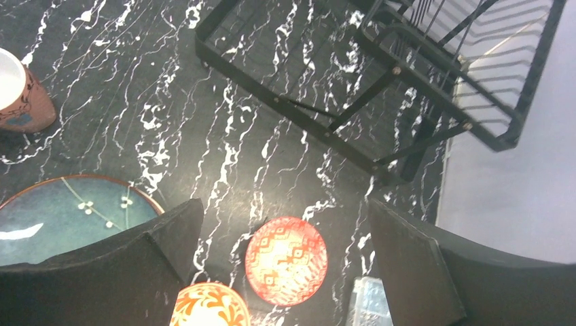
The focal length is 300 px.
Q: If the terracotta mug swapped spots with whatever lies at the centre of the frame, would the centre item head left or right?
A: Left
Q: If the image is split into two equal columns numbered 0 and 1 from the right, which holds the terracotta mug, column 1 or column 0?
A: Column 1
